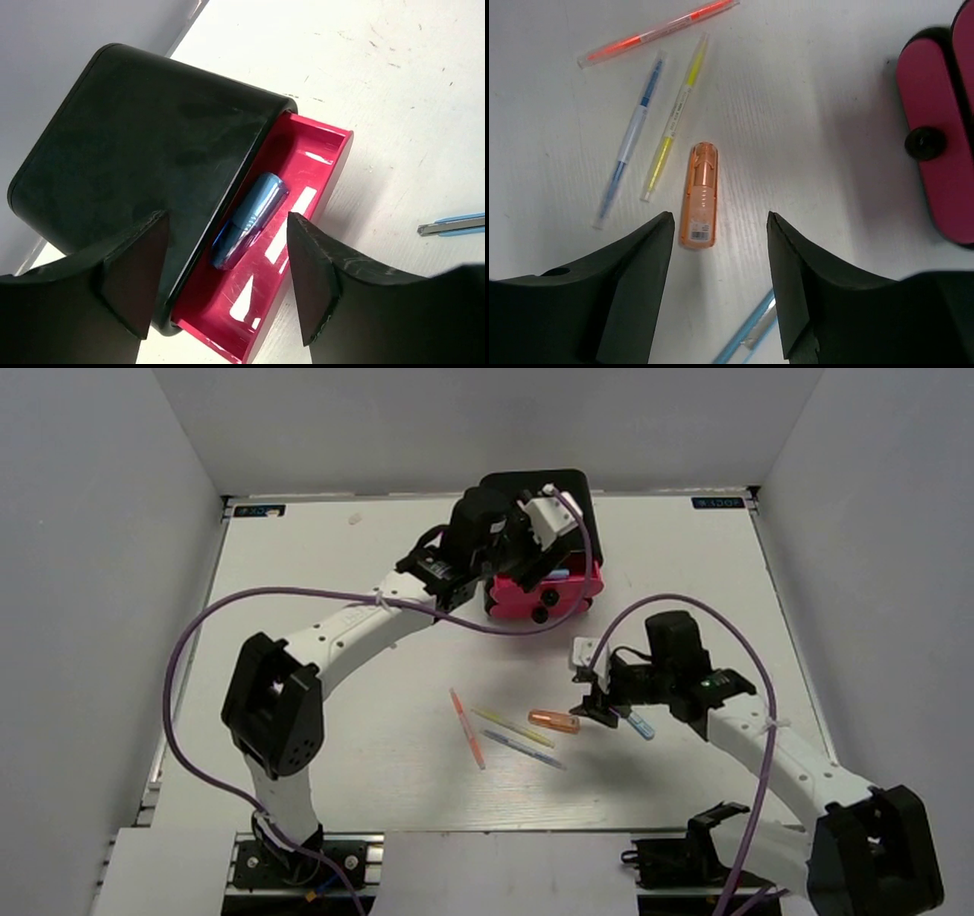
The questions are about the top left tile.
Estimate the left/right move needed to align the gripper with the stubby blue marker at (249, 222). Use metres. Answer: right: 0.014m
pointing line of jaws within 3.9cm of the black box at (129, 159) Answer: no
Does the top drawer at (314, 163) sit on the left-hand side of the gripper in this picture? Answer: no
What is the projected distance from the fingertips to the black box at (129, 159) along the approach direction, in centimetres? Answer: about 7.4cm
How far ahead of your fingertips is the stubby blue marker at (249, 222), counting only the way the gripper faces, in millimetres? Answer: about 40mm
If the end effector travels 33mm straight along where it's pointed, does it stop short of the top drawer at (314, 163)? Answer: yes
